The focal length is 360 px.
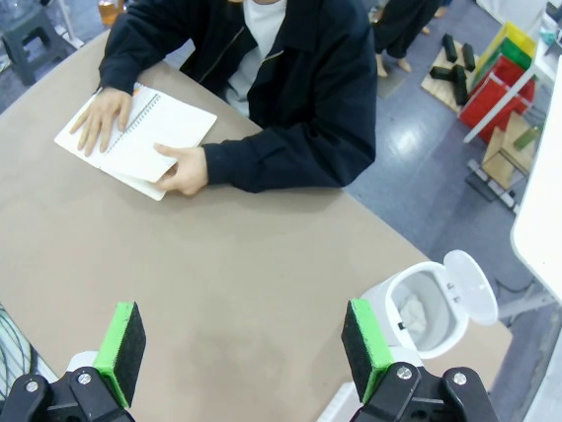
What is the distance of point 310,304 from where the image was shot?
587 millimetres

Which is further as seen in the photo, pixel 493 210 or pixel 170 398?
pixel 493 210

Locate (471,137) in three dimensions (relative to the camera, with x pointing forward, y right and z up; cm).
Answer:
(189.7, 112.4, 43.9)

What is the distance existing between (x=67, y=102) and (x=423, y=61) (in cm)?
223.5

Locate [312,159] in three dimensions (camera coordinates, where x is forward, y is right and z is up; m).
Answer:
(0.610, 0.054, 0.088)

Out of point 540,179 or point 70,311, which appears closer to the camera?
point 70,311

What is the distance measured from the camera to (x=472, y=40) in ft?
8.091

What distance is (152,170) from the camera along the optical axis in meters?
0.638

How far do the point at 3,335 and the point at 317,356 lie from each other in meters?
0.675

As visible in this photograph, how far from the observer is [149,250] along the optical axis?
1.914 ft

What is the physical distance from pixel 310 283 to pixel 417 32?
5.822 ft

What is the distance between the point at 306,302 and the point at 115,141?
1.556ft

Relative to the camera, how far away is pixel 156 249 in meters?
0.585

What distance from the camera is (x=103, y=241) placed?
1.889 ft

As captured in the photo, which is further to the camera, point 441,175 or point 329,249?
point 441,175

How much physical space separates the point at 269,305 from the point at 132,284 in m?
0.231

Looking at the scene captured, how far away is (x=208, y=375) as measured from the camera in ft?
1.707

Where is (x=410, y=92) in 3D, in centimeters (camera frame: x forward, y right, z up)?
(204.1, 79.4, 73.2)

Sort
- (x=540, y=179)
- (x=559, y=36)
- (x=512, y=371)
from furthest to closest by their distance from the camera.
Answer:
(x=512, y=371)
(x=559, y=36)
(x=540, y=179)

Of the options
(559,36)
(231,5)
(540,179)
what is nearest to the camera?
(231,5)

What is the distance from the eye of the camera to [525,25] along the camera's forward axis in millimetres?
2589

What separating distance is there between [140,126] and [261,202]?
291 mm

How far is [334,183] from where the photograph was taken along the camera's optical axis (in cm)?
62.1
